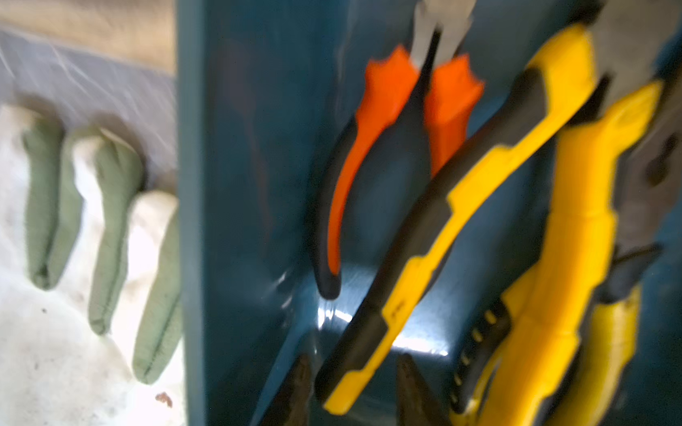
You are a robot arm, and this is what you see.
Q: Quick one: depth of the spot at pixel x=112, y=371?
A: 14.7 cm
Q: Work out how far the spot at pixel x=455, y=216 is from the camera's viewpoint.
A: 7.8 cm
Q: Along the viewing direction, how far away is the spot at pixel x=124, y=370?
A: 14.5 cm
